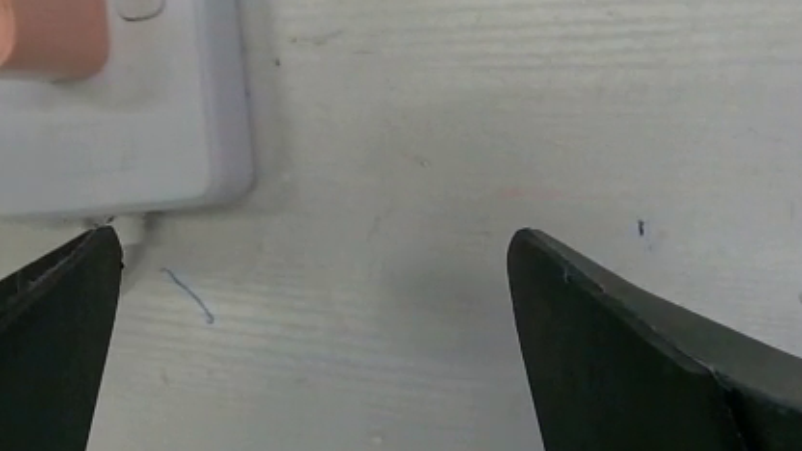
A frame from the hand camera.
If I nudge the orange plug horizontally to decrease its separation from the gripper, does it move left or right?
Right.
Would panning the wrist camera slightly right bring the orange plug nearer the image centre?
No.
